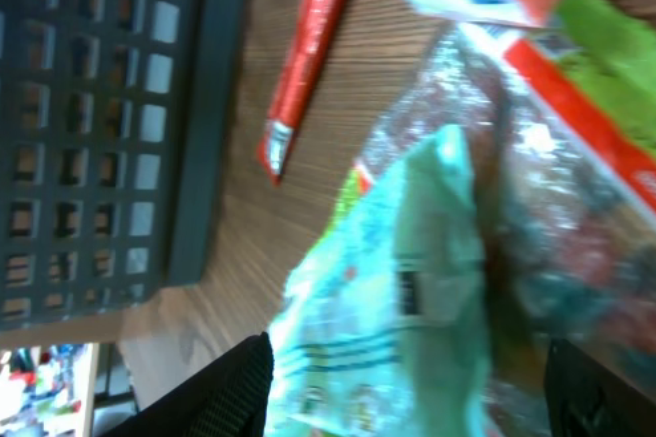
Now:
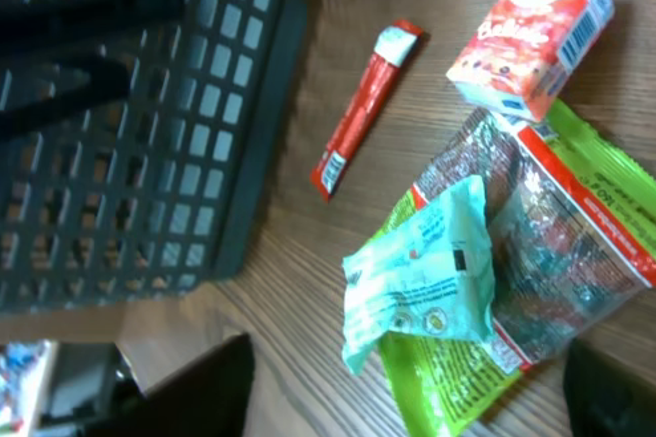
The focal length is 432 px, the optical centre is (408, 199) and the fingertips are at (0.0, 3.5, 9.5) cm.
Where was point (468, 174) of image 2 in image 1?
[432, 132]
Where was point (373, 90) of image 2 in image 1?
[314, 25]
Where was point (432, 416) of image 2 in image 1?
out of view
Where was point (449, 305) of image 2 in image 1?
[386, 385]
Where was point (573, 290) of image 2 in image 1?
[621, 364]
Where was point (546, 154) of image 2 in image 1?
[558, 87]
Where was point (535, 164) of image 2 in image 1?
[538, 108]
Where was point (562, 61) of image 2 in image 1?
out of view
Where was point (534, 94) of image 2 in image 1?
out of view
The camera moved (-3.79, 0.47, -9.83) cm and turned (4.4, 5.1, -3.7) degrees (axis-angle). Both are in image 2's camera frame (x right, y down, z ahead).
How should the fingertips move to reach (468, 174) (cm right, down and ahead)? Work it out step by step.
Same point in image 1: (432, 132)
Lens distortion: small
With the camera's turn undone = (432, 132) rotated by (-4.4, -5.1, 3.7) degrees = (397, 166)
Shift in x = 397 - 468 = -71 px
Pixels from centre = 397 - 408 = -11 px
Depth = (focal length * move right - pixels from centre * move ahead) / shift = (432 * (-3.79) - (-11) * (-9.83)) / (-71) = (-1637.28 - 108.13) / (-71) = -1745.41 / (-71) = 24.6 cm
Right of the camera = (x - centre x) * depth / focal length = (468 - 408) * 24.6 / 432 = 3.4 cm
Down from the camera = (y - centre y) * depth / focal length = (174 - 199) * 24.6 / 432 = -1.4 cm
Offset = (right, down, depth) - fingertips = (3.4, -1.4, 24.6) - (0.0, 3.5, 9.5) = (3.4, -4.9, 15.1) cm
Between the fingers? no
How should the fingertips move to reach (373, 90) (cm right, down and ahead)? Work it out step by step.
Same point in image 1: (314, 25)
Lens distortion: small
With the camera's turn undone = (314, 25) rotated by (-4.4, -5.1, 3.7) degrees = (287, 52)
Shift in x = 287 - 373 = -86 px
Pixels from centre = 287 - 408 = -121 px
Depth = (focal length * move right - pixels from centre * move ahead) / shift = (432 * (-3.79) - (-121) * (-9.83)) / (-86) = (-1637.28 - 1189.43) / (-86) = -2826.71 / (-86) = 32.9 cm
Right of the camera = (x - centre x) * depth / focal length = (373 - 408) * 32.9 / 432 = -2.7 cm
Down from the camera = (y - centre y) * depth / focal length = (90 - 199) * 32.9 / 432 = -8.3 cm
Offset = (right, down, depth) - fingertips = (-2.7, -8.3, 32.9) - (0.0, 3.5, 9.5) = (-2.7, -11.8, 23.4) cm
Between the fingers? no
